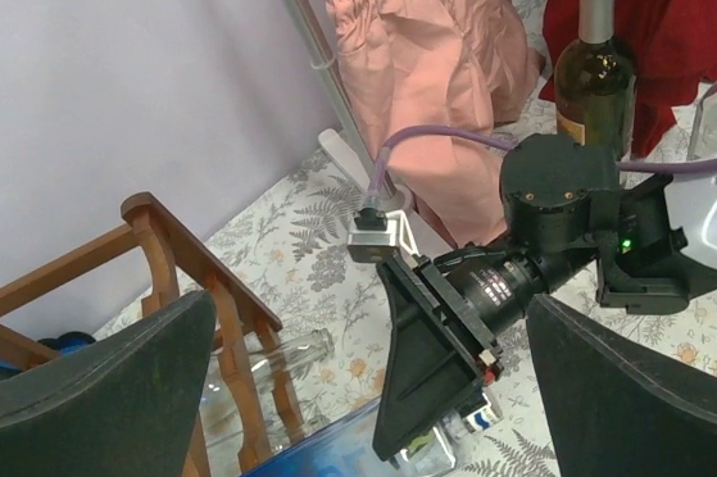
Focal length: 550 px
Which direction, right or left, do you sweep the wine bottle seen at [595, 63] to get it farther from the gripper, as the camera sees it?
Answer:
right
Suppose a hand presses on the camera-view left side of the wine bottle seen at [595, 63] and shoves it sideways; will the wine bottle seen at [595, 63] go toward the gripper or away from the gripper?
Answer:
away from the gripper
